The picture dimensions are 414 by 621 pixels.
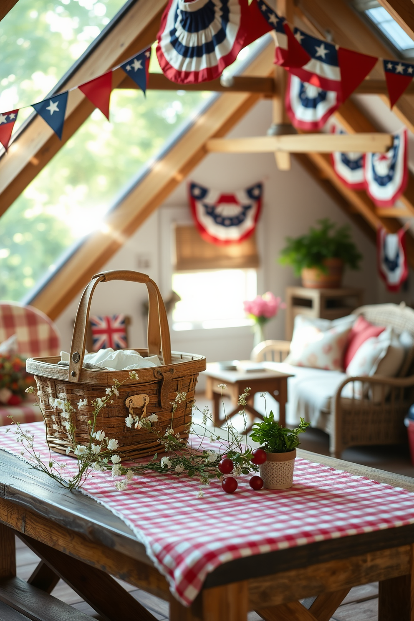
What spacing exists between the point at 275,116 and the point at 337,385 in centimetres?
193

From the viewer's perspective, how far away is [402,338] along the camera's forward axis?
4.63 m

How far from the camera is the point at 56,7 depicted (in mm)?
5070

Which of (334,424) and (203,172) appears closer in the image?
(334,424)

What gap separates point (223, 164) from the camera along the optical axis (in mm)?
6539

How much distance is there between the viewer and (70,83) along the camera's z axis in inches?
153

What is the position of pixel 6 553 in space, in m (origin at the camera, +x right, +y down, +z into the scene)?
(-0.69, 0.83, 2.47)

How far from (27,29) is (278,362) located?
3388 millimetres

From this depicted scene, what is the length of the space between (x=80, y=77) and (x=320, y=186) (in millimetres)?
3638

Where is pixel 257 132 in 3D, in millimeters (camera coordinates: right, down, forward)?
(459, -1623, 6566)

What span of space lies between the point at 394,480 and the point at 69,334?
460cm

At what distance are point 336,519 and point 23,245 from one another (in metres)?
7.49

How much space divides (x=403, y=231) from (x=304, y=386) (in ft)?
6.59

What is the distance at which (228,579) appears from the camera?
1.28 m

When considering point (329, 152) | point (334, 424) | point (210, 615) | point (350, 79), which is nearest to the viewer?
point (210, 615)

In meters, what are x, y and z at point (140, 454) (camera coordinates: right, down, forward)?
(-0.17, 0.38, 1.90)

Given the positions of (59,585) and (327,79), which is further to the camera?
(327,79)

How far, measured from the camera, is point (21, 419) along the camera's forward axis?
12.7 feet

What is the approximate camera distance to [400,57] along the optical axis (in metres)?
5.00

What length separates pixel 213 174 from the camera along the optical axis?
21.4 feet

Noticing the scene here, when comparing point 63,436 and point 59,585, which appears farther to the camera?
point 59,585

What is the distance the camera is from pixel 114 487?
1.69 metres

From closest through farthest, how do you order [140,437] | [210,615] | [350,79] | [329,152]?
[210,615], [140,437], [350,79], [329,152]
